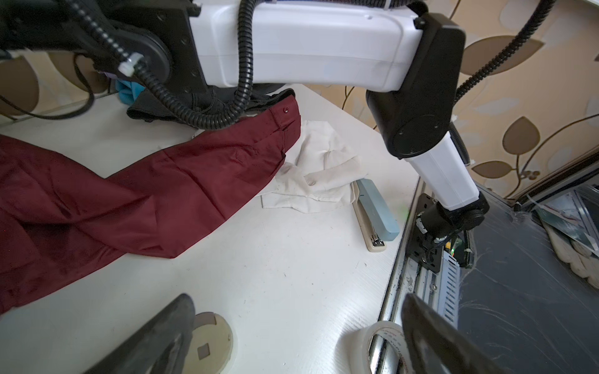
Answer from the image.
The gripper's remaining advance to be level with the cloth at [75, 218] is 17 cm.
The lateral shift required before the jaws line up with the cloth at [75, 218] is 29 cm to the left.
